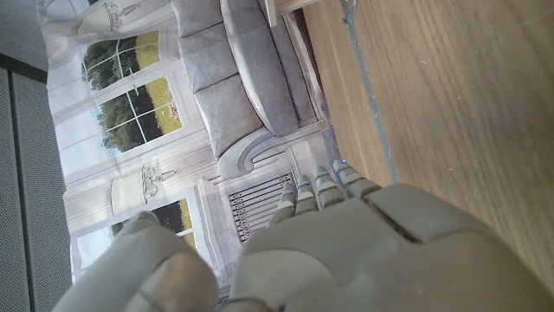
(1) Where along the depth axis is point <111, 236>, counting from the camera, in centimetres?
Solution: roughly 56.8 centimetres
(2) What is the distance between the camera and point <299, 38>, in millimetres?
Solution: roughly 560 millimetres
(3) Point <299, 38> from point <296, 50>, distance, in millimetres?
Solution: roughly 34 millimetres
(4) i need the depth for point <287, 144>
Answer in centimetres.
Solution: roughly 54.1 centimetres
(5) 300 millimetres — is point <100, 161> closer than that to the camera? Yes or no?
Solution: no
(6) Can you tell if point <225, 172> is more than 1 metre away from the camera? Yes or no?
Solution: no
